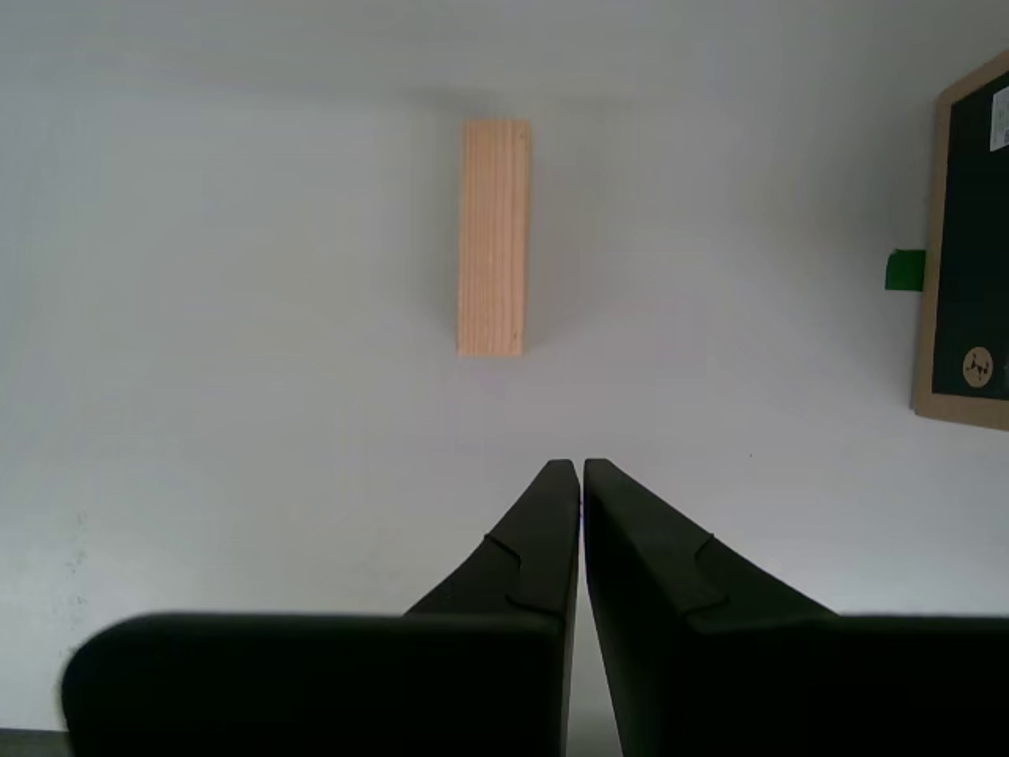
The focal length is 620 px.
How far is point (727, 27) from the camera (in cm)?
37.5
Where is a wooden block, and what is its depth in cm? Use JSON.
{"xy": [492, 237], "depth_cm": 32.3}
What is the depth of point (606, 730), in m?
0.40
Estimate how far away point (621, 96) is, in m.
0.38
